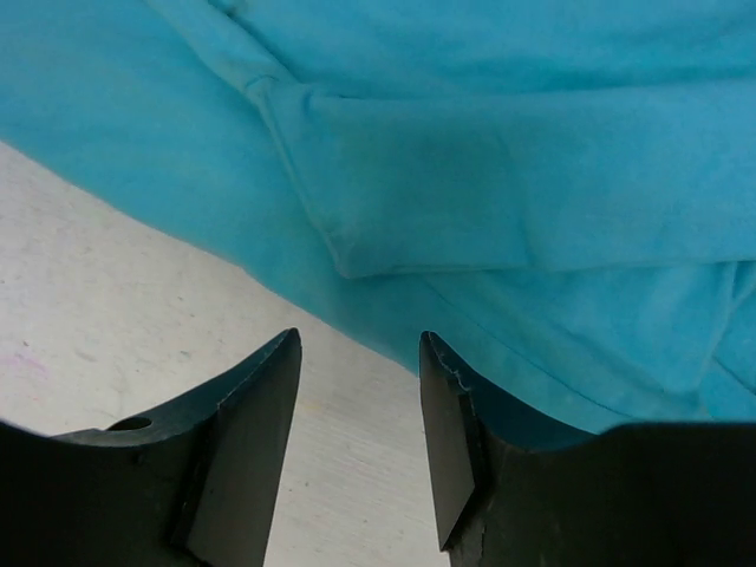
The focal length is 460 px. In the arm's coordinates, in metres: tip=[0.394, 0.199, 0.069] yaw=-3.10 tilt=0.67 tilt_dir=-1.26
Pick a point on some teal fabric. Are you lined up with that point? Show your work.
Teal fabric: pixel (510, 177)
Spot straight below the gripper: (383, 309)
Error right in the image ≈ 0.045 m
Error up in the image ≈ 0.052 m
Image right, in the arm's axes = (cos(yaw), sin(yaw)) = (cos(-3.10), sin(-3.10)) = (-0.999, -0.042)
Image up, in the arm's axes = (-sin(yaw), cos(yaw)) = (0.042, -0.999)
Move = error right * image right + error up * image up = 0.045 * (-0.999, -0.042) + 0.052 * (0.042, -0.999) = (-0.043, -0.054) m
Target = tip + move = (0.394, 0.199) + (-0.043, -0.054) = (0.351, 0.145) m
Distance to move = sqrt((-0.043)^2 + (-0.054)^2) = 0.069 m
Lined up (within 0.02 m)? 0.069 >= 0.02, so no
